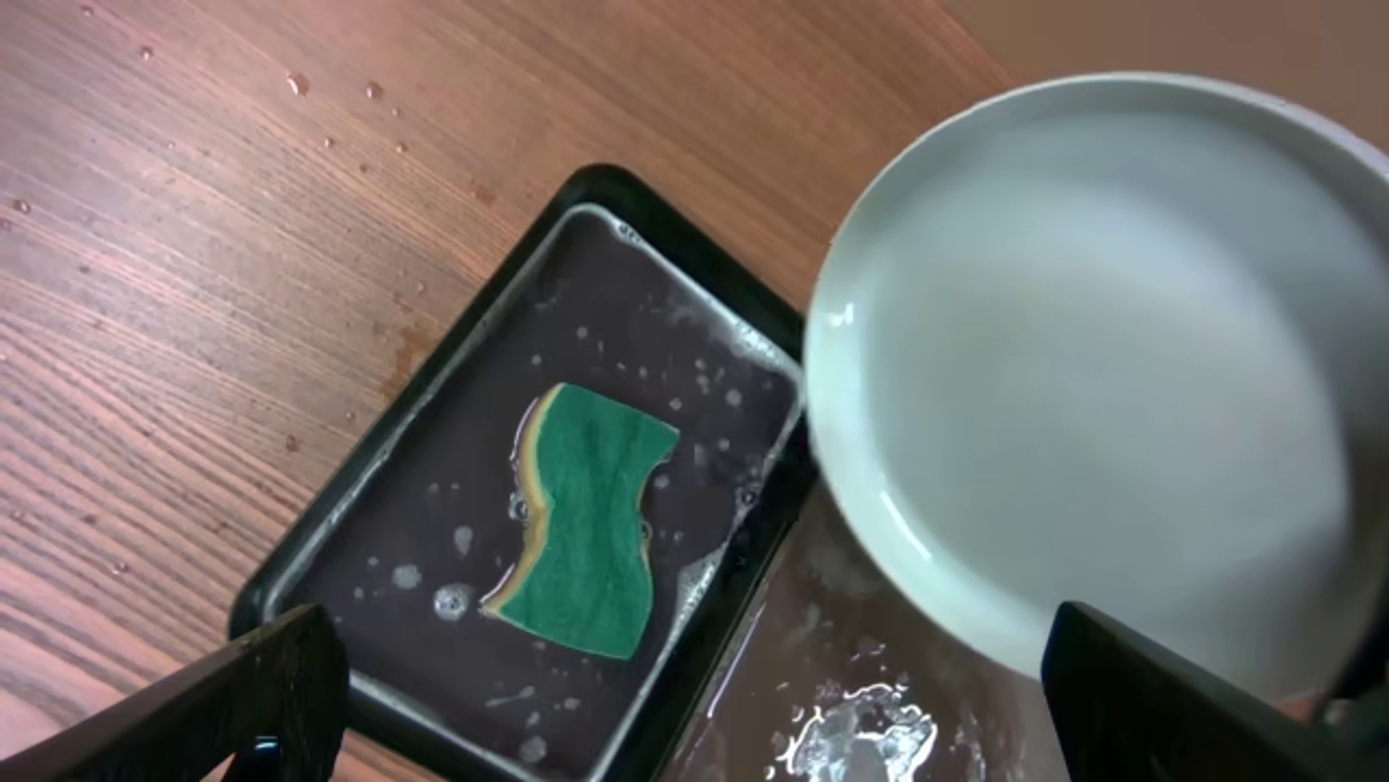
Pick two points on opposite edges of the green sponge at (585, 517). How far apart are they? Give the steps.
Real size ~ 12.1 cm
Edge pixels: (558, 643), (611, 401)
Apparent size = sqrt((611 - 558)**2 + (643 - 401)**2) = 248 px
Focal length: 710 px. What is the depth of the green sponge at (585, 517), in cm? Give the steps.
Distance from the camera = focal length * real size / apparent size = 710 * 12.1 / 248 = 34.6 cm
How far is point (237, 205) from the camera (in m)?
0.31
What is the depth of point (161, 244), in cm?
30.0
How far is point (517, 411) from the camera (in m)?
0.35
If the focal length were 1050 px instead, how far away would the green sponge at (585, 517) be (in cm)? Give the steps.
Distance from the camera = focal length * real size / apparent size = 1050 * 12.1 / 248 = 51.2 cm
